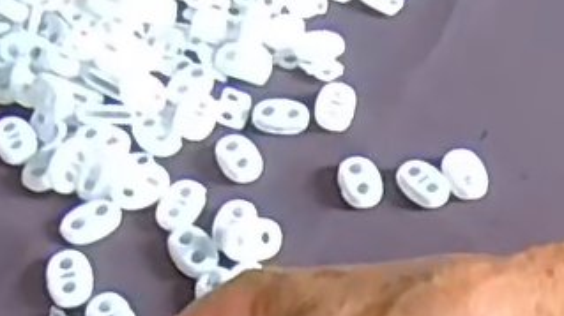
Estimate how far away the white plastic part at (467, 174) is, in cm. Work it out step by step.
Endpoints: (463, 148), (463, 201)
Physical size: about 2.1 cm
Size in the image = 201 - 148 = 53 px
Focal length: about 1020 px
Distance from the camera = focal length * physical size / size in the image = 1020 * 2.1 / 53 = 40.4 cm
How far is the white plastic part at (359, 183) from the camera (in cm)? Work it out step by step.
Endpoints: (358, 155), (358, 210)
Physical size: about 2.1 cm
Size in the image = 210 - 155 = 55 px
Distance from the camera = focal length * physical size / size in the image = 1020 * 2.1 / 55 = 38.9 cm
